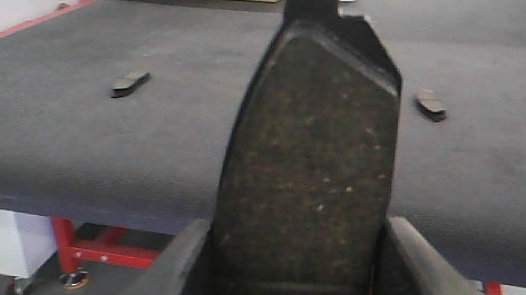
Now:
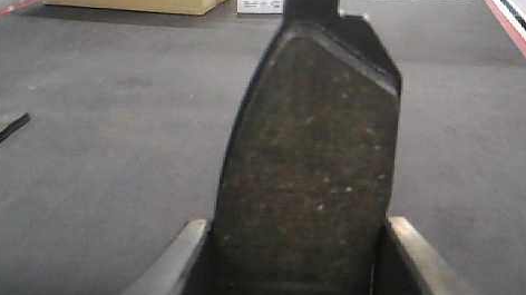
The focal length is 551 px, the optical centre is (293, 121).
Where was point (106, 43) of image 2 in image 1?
[197, 23]
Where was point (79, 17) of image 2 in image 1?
[170, 2]
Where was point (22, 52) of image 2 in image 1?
[130, 28]
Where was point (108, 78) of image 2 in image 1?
[206, 49]
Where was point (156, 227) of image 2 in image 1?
hidden
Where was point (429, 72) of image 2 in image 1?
[485, 52]
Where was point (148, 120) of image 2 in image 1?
[245, 81]
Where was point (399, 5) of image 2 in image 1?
out of view
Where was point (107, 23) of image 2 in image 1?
[195, 7]
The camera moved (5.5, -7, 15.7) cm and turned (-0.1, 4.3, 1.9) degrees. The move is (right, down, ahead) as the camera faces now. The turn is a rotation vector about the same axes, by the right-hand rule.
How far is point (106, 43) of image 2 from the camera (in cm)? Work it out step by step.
In image 1: (197, 23)
Lens distortion: small
Without the rotation = (197, 23) rotated by (0.1, -4.3, -1.9) degrees = (150, 24)
Parallax in x = 150 - 106 = 44 px
Pixels from centre = 150 - 293 = -143 px
Depth = (focal length * move right - pixels from centre * move ahead) / parallax = (551 * 5.5 - (-143) * 15.7) / 44 = (3030.5 - (-2245.1)) / 44 = 5275.6 / 44 = 119.9 cm
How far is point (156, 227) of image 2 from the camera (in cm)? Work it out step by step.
In image 1: hidden, so can't triangulate
Depth: about 59.1 cm
